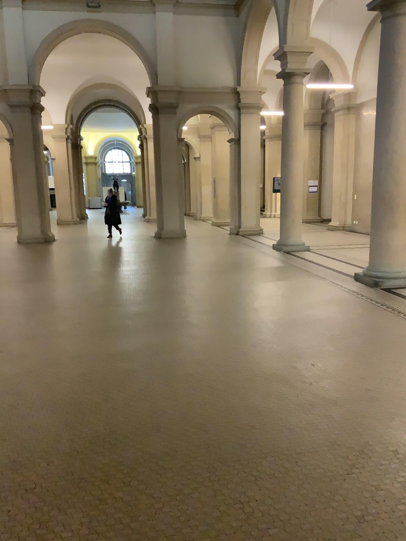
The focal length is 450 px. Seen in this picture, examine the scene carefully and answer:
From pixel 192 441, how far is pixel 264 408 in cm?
65

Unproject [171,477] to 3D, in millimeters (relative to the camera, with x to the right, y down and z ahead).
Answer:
(-168, 1162, 2455)

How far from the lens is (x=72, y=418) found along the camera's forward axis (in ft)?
10.2

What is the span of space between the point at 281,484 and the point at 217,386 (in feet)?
3.99

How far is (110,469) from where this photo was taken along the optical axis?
2.54 meters

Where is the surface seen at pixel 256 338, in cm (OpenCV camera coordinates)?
(55, 75, 462)

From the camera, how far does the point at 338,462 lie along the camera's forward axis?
255 cm

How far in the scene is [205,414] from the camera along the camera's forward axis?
10.3 ft

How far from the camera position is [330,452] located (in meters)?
2.65

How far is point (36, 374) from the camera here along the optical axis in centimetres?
386

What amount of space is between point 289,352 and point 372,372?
75 centimetres

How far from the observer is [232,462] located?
2572 millimetres

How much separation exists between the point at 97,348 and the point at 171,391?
123 cm

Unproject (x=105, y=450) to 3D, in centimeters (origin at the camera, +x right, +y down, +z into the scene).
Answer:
(-58, 112, 272)

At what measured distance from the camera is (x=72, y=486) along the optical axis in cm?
240

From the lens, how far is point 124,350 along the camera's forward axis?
14.3 ft
